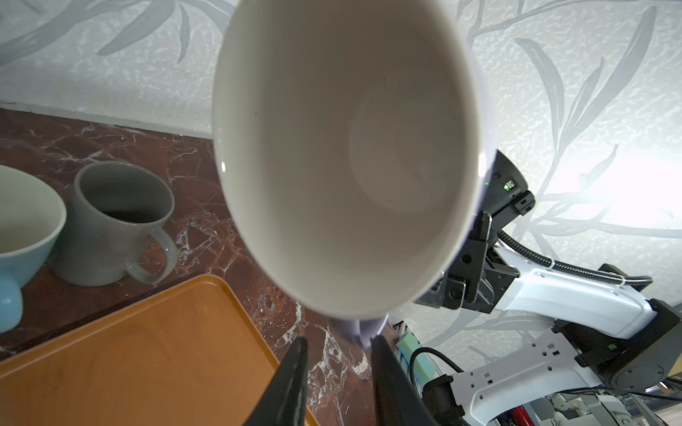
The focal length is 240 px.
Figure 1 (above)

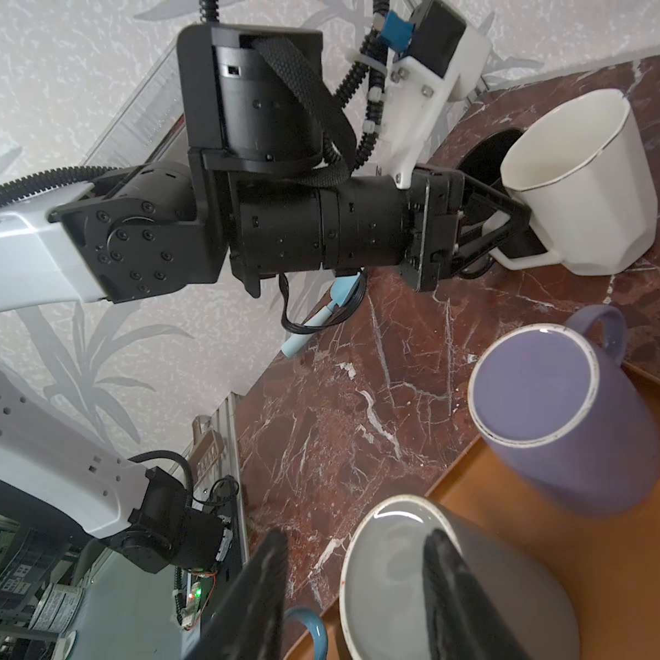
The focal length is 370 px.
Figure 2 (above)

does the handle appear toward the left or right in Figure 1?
left
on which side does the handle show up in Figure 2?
right
